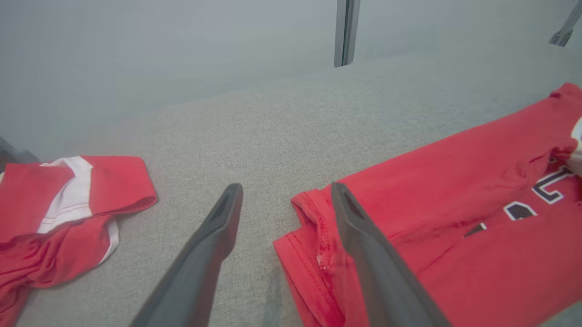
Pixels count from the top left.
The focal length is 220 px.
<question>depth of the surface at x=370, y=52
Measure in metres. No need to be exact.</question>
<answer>About 0.72 m.</answer>
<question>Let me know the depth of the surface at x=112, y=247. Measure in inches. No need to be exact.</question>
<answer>About 8 in.</answer>
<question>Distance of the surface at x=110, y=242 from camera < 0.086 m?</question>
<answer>No.</answer>
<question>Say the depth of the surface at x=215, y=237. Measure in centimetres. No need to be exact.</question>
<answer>About 7 cm.</answer>
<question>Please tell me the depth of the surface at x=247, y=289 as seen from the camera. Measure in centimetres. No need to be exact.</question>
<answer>About 17 cm.</answer>
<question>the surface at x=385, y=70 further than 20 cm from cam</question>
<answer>Yes.</answer>
